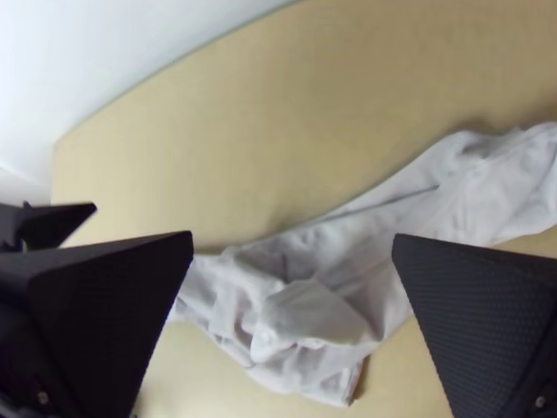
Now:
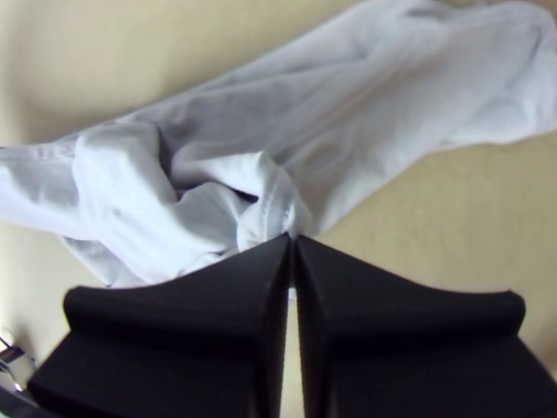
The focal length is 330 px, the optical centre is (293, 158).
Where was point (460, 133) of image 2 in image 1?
[499, 234]
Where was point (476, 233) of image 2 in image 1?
hidden
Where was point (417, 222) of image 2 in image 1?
hidden
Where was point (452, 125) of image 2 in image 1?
[492, 230]
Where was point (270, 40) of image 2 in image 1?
[367, 175]
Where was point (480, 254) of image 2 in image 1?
hidden
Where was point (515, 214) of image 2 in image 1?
hidden
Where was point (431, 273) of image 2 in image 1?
hidden
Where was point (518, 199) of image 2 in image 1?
hidden
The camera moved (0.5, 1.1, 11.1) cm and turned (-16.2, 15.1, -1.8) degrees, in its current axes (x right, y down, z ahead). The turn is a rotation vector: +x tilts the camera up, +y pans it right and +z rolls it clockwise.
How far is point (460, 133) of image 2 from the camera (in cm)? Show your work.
Match in image 1: (499, 234)
Lens distortion: too large to triangulate
Depth ≈ 19.5 cm
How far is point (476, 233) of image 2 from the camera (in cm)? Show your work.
Match in image 1: hidden, so can't triangulate
Depth ≈ 23.2 cm
